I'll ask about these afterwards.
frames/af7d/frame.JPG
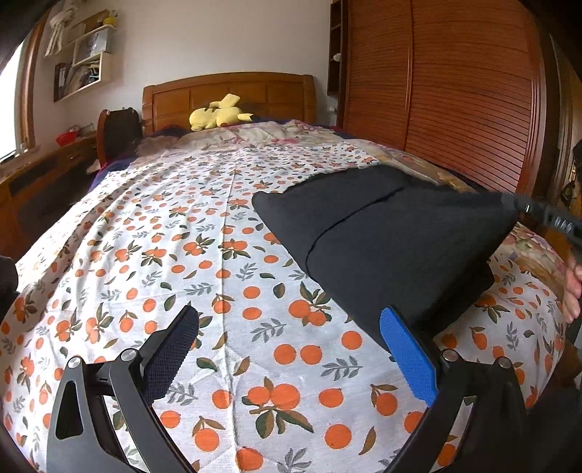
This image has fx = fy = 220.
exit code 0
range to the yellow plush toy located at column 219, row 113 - 55.3 inches
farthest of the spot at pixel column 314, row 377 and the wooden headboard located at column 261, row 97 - the wooden headboard located at column 261, row 97
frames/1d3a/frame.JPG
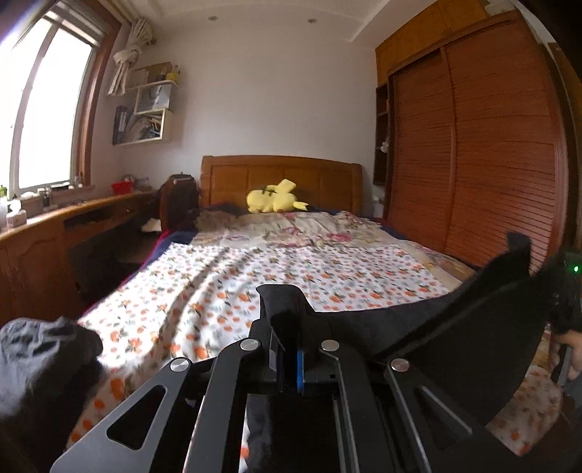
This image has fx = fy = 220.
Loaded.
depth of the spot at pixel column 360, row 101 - 74.2 inches
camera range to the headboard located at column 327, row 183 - 78.7 inches
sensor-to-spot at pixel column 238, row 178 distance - 74.0 inches
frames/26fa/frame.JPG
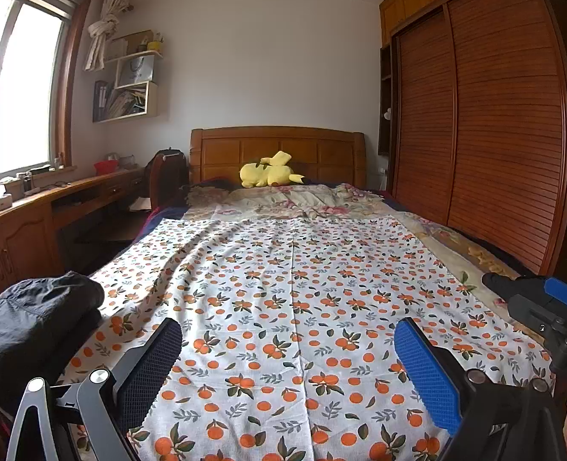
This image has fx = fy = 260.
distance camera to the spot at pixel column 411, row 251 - 35.9 inches
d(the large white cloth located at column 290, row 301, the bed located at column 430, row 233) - 28.9 inches
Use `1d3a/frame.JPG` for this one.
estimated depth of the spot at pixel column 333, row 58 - 67.4 inches
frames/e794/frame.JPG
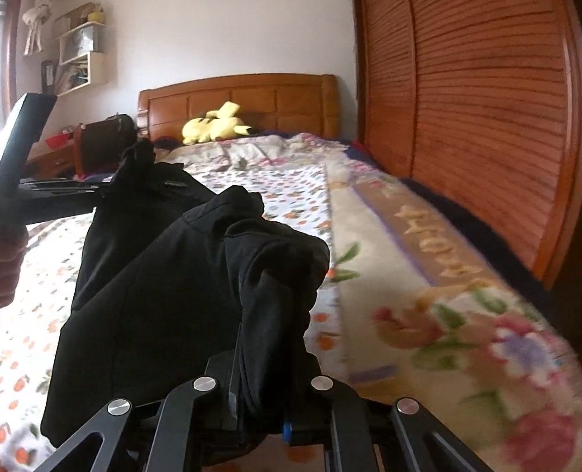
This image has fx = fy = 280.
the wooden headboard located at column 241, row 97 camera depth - 71.4 inches
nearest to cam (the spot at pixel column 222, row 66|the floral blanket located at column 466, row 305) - the floral blanket located at column 466, row 305
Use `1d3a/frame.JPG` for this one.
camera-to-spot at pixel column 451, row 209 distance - 41.3 inches
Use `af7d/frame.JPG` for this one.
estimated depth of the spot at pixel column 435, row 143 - 31.8 inches
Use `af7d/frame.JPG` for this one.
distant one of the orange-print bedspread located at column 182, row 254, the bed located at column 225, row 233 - the bed
